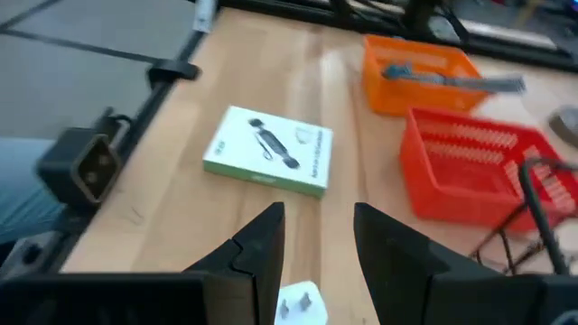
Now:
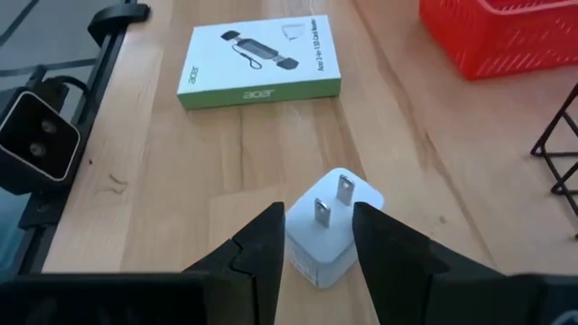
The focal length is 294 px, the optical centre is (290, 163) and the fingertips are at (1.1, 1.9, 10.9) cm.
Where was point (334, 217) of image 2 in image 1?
[291, 314]
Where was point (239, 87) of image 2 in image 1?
[251, 170]
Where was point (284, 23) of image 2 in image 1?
[298, 126]
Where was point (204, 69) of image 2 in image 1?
[229, 145]
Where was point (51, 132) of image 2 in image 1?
[103, 164]
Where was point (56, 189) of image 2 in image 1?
[88, 206]
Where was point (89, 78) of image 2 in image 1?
[135, 114]
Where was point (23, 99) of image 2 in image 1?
[97, 141]
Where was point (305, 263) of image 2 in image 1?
out of view
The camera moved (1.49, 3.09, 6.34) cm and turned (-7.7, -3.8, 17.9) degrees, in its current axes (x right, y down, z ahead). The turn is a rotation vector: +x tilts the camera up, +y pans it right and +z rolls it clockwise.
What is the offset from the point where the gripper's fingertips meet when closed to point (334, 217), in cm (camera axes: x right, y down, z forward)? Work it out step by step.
Same point in image 1: (291, 314)
Lens distortion: too large to triangulate
Depth ~ 11.6 cm
Right of the camera = (x - centre x) * depth / focal length = (334 - 290) * 11.6 / 294 = 1.7 cm
Down from the camera = (y - centre y) * depth / focal length = (217 - 163) * 11.6 / 294 = 2.1 cm
Offset = (right, down, depth) - fingertips = (1.7, 2.1, 11.6) - (1.1, 1.9, 10.9) = (0.6, 0.2, 0.7) cm
Is that point where the fingertips would close? maybe
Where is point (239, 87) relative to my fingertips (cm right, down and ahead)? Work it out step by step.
Same point in image 1: (251, 170)
Lens distortion: small
Corrected for the turn = (251, 170) rotated by (7.7, 3.8, -17.9) degrees = (268, 140)
Disparity in y = 140 - 87 = 53 px
Pixels from centre = 140 - 163 = -23 px
Depth = (focal length * move down - pixels from centre * move ahead) / disparity = (294 * 3.09 - (-23) * 6.34) / 53 = (908.46 - (-145.82)) / 53 = 1054.28 / 53 = 19.9 cm
Right of the camera = (x - centre x) * depth / focal length = (239 - 290) * 19.9 / 294 = -3.5 cm
Down from the camera = (y - centre y) * depth / focal length = (87 - 163) * 19.9 / 294 = -5.1 cm
Offset = (right, down, depth) - fingertips = (-3.5, -5.1, 19.9) - (1.1, 1.9, 10.9) = (-4.6, -7.0, 9.0) cm
Is that point where the fingertips would close? no
